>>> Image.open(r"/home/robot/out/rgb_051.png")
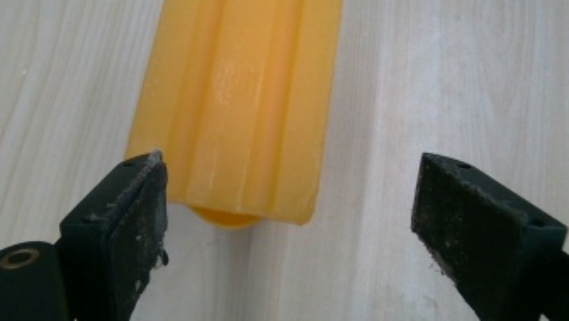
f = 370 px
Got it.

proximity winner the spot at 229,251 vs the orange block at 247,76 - The orange block at 247,76
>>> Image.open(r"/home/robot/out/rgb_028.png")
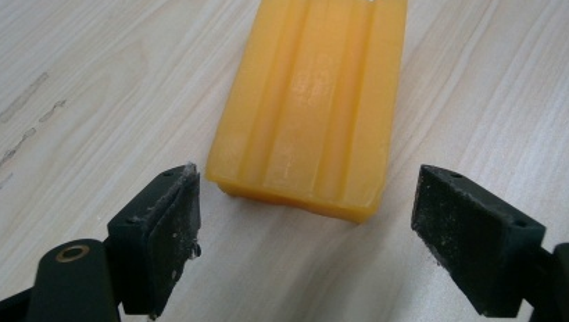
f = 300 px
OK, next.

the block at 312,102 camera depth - 5.1 inches
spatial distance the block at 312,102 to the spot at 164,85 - 3.8 inches
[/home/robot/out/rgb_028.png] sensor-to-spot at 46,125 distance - 6.8 inches
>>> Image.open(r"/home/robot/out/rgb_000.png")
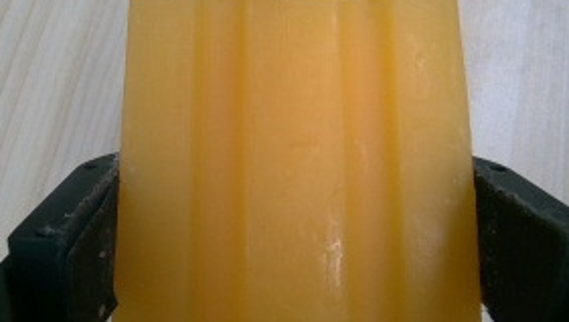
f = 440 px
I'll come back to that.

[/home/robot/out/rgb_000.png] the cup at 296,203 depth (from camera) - 3.0 inches
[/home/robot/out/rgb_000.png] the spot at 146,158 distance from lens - 3.2 inches
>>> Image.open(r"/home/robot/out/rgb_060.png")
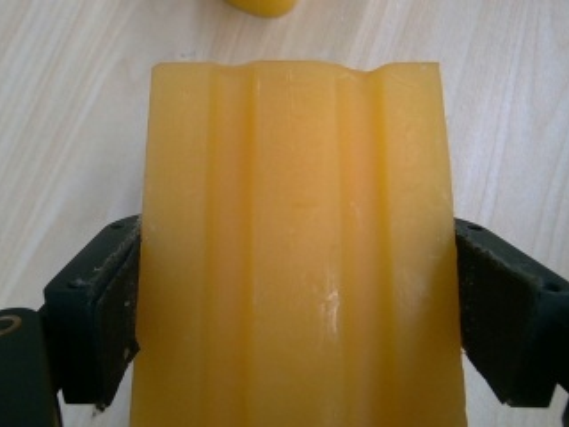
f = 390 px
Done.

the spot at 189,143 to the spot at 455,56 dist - 5.9 inches
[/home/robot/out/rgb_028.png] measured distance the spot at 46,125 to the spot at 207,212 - 4.5 inches
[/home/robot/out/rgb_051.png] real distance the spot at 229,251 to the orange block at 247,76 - 4.3 inches
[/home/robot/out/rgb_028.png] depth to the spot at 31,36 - 7.9 inches
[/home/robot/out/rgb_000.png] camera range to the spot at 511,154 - 8.1 inches
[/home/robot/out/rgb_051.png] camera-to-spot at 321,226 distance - 8.3 inches
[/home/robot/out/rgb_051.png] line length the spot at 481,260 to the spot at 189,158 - 3.6 inches
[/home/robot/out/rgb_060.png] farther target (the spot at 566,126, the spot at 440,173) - The spot at 566,126
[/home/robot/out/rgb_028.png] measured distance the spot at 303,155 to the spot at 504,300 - 3.0 inches
